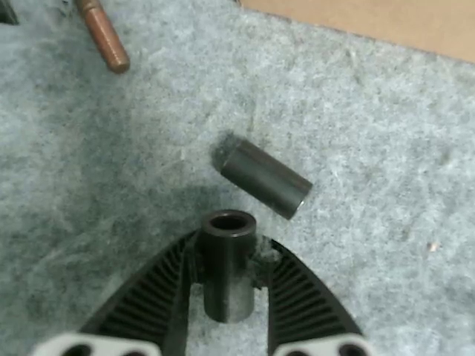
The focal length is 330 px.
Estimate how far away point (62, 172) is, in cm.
13.4
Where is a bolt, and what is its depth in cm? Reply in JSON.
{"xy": [106, 38], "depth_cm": 14.4}
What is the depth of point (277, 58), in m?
0.154
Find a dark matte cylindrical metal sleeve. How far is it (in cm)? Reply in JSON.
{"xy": [256, 172], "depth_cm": 12.5}
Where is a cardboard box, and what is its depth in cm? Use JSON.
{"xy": [439, 26], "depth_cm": 14.4}
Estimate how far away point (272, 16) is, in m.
0.159
